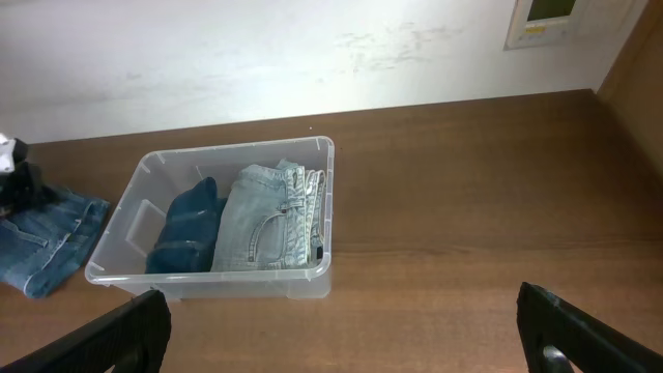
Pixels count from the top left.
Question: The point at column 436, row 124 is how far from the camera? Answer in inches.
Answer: 31.7 in

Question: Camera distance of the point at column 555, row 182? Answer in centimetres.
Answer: 65.6 cm

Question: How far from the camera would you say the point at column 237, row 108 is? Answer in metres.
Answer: 0.886 m

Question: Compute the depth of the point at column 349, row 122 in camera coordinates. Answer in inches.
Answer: 33.7 in

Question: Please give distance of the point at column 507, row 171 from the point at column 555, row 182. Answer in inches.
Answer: 3.5 in

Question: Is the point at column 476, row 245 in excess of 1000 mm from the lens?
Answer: no

